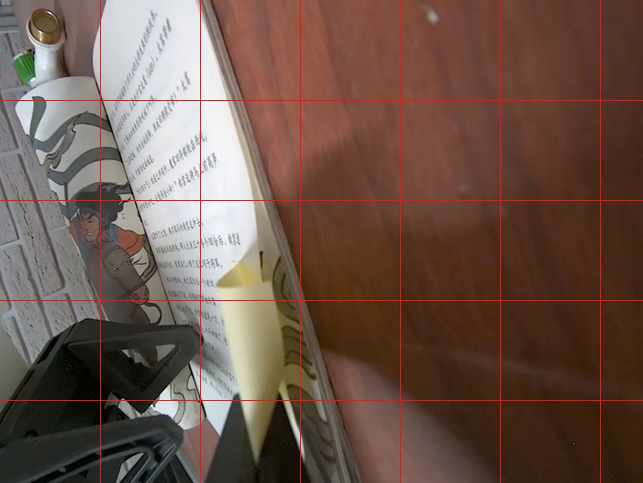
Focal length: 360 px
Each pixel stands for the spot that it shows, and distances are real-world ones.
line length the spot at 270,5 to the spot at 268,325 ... 69 mm
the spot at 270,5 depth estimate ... 77 mm
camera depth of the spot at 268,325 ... 88 mm
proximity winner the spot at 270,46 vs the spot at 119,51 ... the spot at 270,46
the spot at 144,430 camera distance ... 154 mm
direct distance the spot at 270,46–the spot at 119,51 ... 126 mm
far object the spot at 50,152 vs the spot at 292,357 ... the spot at 50,152
